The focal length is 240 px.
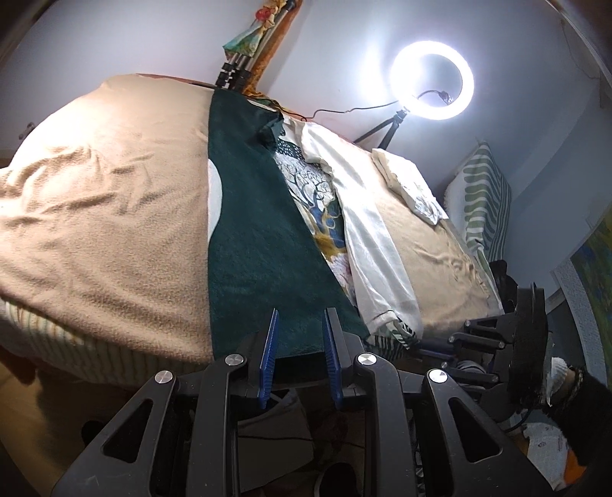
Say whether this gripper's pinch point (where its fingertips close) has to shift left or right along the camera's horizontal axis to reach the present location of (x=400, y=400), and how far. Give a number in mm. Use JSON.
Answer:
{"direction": "right", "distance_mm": 29}

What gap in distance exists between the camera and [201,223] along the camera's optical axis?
186 millimetres

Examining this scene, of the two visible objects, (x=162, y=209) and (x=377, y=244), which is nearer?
(x=162, y=209)

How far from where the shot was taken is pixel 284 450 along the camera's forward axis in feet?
1.21

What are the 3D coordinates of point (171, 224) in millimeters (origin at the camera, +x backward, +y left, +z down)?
(-170, 106, -23)

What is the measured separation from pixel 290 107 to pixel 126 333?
67.6 centimetres

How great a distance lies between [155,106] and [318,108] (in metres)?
0.48

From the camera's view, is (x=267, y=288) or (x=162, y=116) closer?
(x=267, y=288)

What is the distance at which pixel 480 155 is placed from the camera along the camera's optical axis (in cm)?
75.5

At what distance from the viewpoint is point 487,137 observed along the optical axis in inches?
28.58

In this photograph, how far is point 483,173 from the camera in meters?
0.76

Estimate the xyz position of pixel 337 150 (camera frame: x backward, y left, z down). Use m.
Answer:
(-0.491, -0.081, -0.233)

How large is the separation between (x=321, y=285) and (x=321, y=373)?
7.7cm

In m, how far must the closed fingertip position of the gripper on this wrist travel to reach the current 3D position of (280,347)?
0.04

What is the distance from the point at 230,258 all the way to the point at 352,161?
43.3cm

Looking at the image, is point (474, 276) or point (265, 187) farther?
point (474, 276)

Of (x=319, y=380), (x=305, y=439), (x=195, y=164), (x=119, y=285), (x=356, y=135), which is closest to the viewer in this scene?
(x=119, y=285)

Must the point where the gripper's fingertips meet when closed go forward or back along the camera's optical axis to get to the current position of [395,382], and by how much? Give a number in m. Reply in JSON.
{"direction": "back", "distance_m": 0.068}

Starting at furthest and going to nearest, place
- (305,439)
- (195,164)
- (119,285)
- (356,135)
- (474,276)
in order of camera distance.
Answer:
(356,135), (474,276), (305,439), (195,164), (119,285)

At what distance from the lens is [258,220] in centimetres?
21.9

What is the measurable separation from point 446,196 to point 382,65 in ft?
2.11

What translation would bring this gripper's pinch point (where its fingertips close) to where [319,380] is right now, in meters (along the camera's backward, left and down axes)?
(-0.027, -0.014, 0.061)

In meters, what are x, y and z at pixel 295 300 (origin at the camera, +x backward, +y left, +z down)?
(-0.185, 0.005, 0.037)

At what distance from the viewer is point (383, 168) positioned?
1.902ft

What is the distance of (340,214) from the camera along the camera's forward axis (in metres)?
0.31

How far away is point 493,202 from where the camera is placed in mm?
827

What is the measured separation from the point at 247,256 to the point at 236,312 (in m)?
0.05
